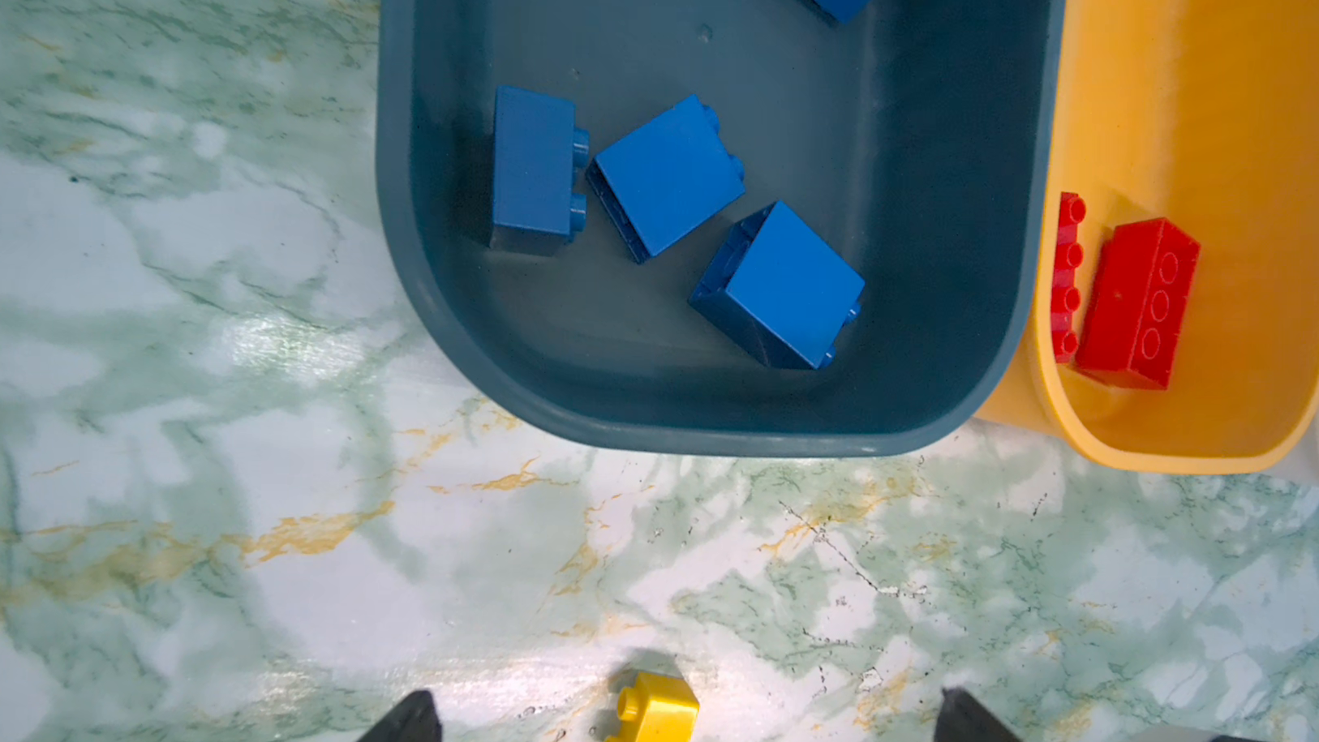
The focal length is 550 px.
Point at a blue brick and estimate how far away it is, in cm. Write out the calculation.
Position in the image: (663, 179)
Opposite edges: (609, 215), (723, 145)
Span in pixels = sqrt((723 - 609)**2 + (215 - 145)**2) = 134 px
True span ~ 4.2 cm
Distance = focal length * true span / span in pixels = 550 * 4.2 / 134 = 17.2 cm
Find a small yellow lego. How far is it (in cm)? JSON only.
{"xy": [659, 706], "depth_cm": 18.0}
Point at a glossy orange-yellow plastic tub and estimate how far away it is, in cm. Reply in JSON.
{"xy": [1215, 50], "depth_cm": 24.9}
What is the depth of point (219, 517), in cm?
14.9
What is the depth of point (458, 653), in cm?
17.2
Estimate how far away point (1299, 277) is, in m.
0.220
